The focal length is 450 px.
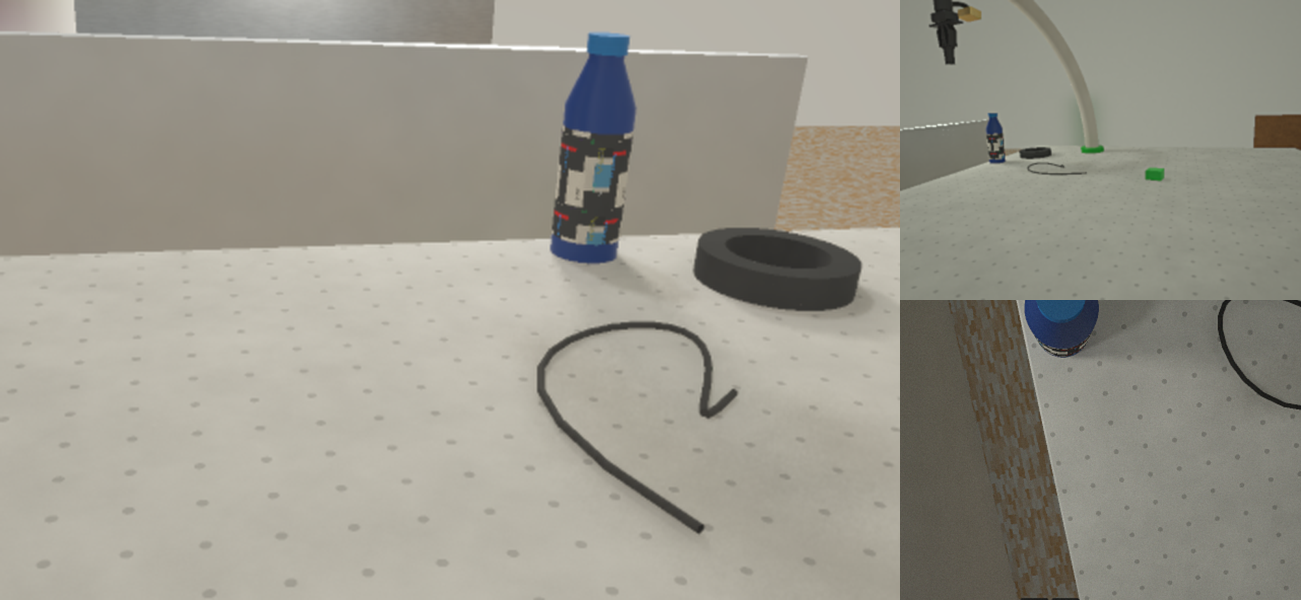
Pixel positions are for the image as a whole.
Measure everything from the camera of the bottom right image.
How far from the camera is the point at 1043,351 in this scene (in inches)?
16.86

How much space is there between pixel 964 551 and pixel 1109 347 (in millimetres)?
569

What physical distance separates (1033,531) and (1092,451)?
828 mm

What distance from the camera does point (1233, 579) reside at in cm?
47.5

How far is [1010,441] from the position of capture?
1.18 metres

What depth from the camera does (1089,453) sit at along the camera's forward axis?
0.45m

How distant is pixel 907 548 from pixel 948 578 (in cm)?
15.6

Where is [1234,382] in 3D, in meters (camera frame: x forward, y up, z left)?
(0.446, 0.065, -0.129)

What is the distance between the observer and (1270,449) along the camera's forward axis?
18.05 inches

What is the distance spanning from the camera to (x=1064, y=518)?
0.45 m

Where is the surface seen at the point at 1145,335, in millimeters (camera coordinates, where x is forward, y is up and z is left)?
(434, 109, -42)

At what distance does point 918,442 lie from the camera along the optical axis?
0.71 m

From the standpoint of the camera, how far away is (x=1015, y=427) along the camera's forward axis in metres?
1.18

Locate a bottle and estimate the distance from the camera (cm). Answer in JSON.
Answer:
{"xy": [1062, 307], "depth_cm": 26.5}

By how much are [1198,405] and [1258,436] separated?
0.07 metres
